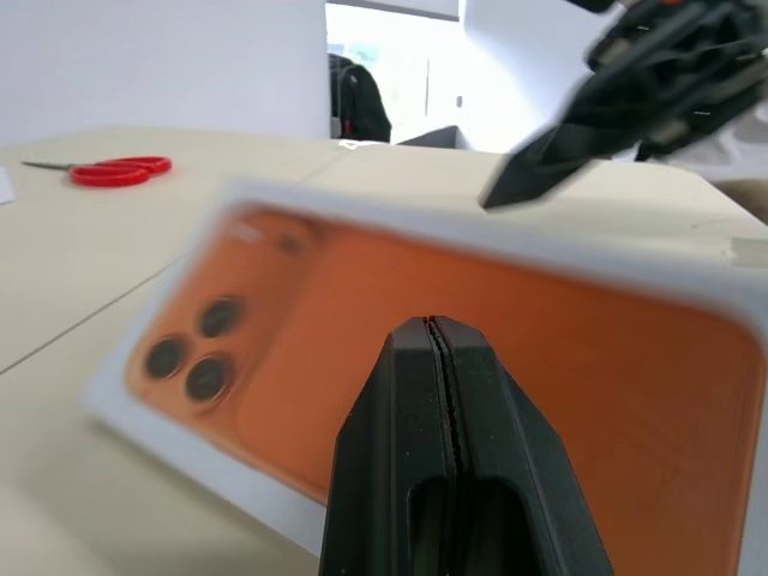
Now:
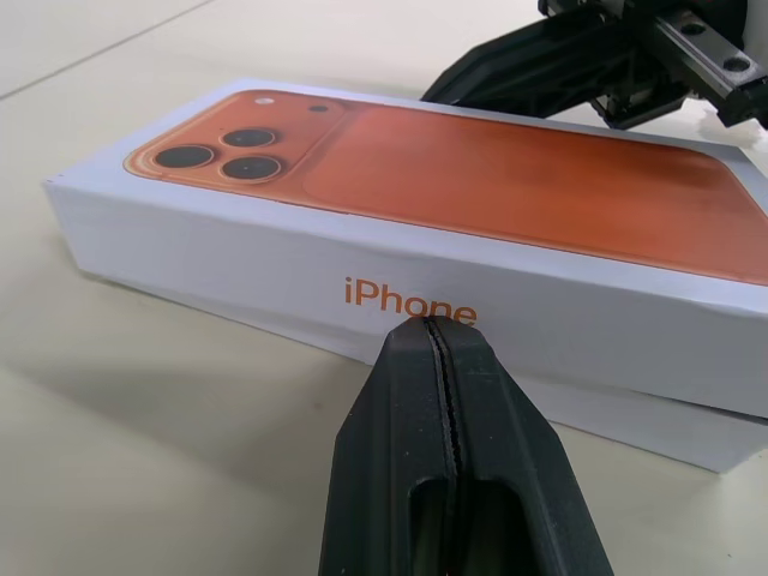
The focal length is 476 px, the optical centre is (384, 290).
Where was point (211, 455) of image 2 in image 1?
out of view
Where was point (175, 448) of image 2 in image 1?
out of view
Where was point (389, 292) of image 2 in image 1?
hidden
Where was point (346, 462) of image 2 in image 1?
on the gripper
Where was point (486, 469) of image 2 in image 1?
on the gripper
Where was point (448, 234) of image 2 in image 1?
hidden
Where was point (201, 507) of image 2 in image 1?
out of view
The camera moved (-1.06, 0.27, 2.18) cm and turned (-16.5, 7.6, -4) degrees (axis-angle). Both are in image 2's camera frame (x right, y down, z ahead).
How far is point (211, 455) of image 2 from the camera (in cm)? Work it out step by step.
Same point in image 1: out of view, so can't triangulate
Depth by eye ≈ 10.5 cm
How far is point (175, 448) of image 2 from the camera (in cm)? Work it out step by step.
Same point in image 1: out of view, so can't triangulate
Depth by eye ≈ 10.5 cm
